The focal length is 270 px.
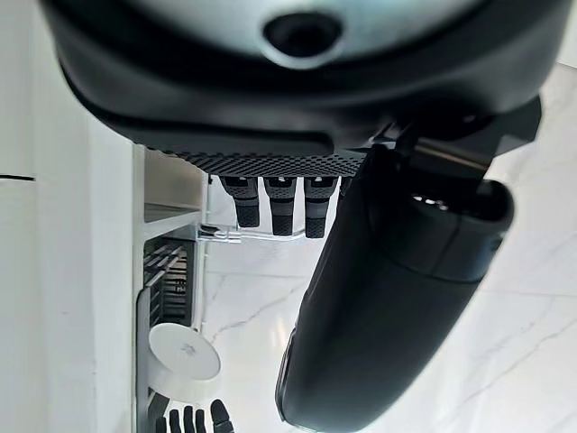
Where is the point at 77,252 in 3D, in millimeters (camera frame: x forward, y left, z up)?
(247, 204, -21)

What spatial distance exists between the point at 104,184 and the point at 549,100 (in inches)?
43.26

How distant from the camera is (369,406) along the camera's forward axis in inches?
3.16

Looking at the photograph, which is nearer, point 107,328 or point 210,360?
point 107,328

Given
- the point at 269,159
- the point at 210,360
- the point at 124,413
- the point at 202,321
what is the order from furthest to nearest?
the point at 202,321 > the point at 210,360 > the point at 124,413 > the point at 269,159

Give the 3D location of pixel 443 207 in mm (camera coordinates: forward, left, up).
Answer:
(52, -27, 4)

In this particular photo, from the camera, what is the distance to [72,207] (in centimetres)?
24.0

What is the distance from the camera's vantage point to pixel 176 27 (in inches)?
1.73

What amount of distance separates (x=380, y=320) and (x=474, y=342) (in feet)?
3.298

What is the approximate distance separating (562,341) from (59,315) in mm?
1318

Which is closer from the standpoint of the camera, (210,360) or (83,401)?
(83,401)

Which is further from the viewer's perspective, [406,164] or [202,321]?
[202,321]

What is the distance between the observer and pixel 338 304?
0.070 metres

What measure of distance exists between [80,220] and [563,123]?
1158 millimetres

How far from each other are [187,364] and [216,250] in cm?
40.3

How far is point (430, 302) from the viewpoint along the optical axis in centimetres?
6.1

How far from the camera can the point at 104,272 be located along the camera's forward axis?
25.4 centimetres

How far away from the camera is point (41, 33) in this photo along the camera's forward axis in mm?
227

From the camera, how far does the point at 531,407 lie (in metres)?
0.940

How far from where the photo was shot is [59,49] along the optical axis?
4.9 centimetres

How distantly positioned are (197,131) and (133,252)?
0.293 metres

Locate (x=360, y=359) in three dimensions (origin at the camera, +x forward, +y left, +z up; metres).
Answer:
(0.073, -0.015, -0.035)

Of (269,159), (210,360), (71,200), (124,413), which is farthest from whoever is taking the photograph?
(210,360)
